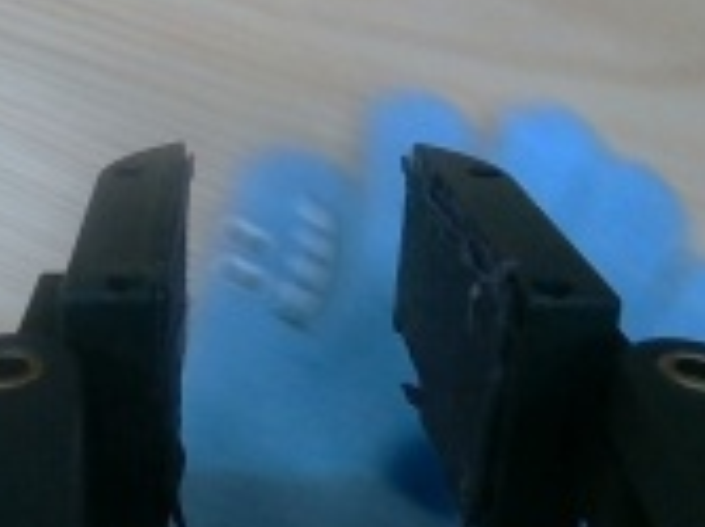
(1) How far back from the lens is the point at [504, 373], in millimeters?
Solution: 79
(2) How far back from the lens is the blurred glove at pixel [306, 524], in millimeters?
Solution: 135
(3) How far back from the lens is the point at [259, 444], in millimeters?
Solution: 139
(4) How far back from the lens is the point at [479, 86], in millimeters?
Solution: 182
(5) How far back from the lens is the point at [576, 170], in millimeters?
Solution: 169
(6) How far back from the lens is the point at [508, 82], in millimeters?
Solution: 183
